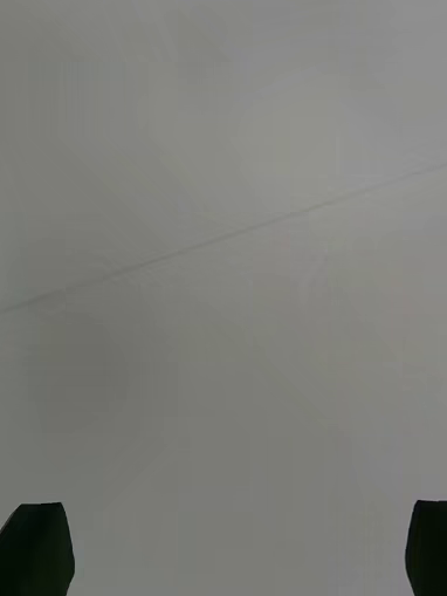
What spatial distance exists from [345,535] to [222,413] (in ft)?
0.322

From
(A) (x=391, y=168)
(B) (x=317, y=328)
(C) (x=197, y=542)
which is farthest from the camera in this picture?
(A) (x=391, y=168)

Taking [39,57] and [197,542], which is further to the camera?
[39,57]

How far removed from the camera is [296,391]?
29.3 centimetres

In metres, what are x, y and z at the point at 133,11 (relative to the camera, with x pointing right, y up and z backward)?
(-0.089, 0.286, -0.448)

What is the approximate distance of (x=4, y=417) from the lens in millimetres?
311

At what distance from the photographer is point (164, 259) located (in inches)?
13.39

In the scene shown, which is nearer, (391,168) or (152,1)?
(391,168)

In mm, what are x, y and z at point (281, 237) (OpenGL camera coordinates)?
(42, 45, -334)

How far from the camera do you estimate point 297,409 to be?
0.289 m

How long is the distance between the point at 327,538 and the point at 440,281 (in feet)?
0.582

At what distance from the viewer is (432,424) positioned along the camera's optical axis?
27.6 cm

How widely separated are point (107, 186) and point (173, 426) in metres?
0.199

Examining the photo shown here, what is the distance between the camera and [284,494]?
0.892 ft

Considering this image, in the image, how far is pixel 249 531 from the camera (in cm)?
26.7

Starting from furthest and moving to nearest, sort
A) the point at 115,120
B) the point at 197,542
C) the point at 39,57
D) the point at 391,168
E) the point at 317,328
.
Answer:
the point at 39,57 > the point at 115,120 > the point at 391,168 > the point at 317,328 > the point at 197,542

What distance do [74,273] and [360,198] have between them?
221 mm

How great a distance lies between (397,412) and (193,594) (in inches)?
6.20

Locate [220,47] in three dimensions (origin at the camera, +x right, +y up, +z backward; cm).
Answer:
(-0.3, 23.0, -41.4)

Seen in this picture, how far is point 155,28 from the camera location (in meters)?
0.435

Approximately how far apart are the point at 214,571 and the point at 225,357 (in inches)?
4.90

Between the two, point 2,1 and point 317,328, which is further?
point 2,1

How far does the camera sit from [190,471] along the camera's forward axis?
0.283m
